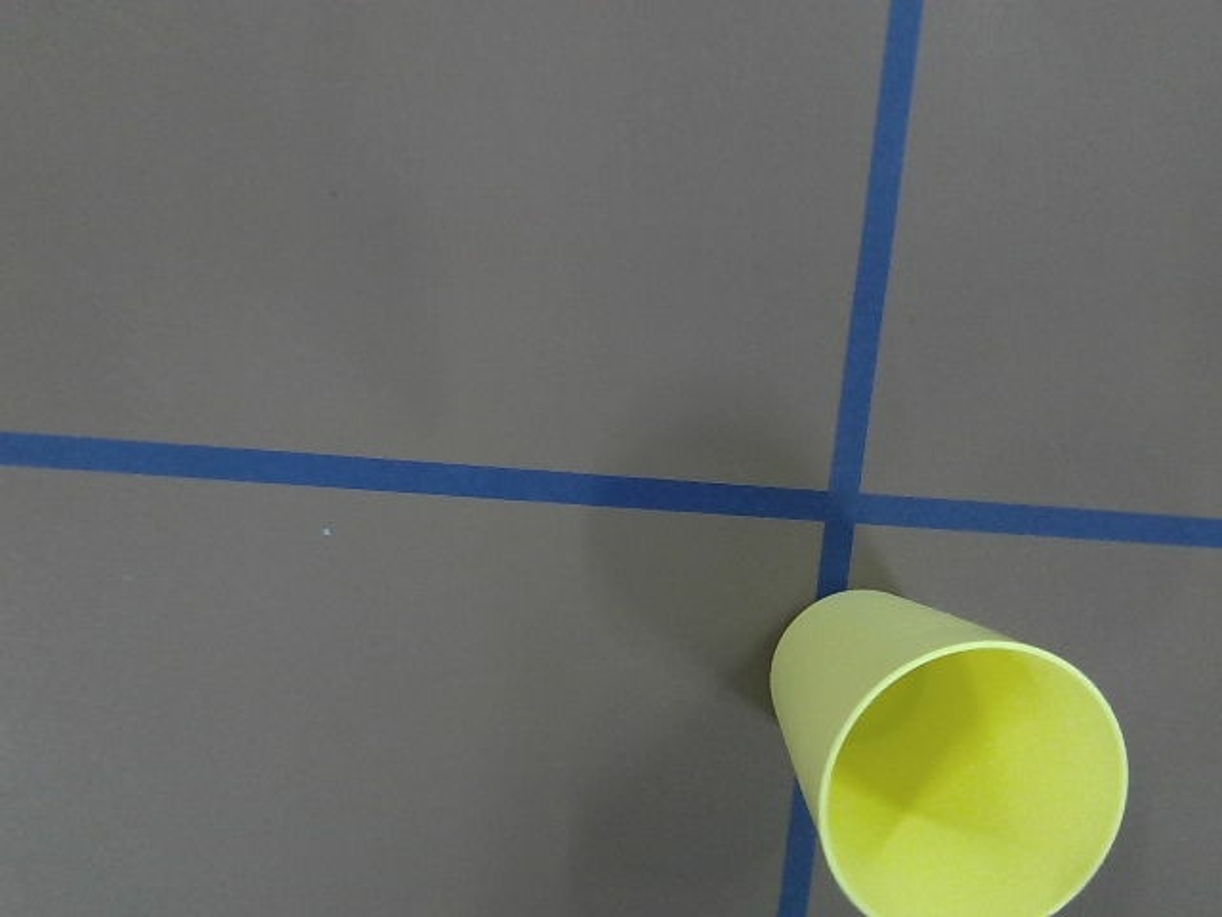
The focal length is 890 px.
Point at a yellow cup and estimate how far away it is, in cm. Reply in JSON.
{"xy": [961, 763], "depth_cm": 26.5}
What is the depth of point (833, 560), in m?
0.284
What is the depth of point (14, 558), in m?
0.262
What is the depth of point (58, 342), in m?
0.255
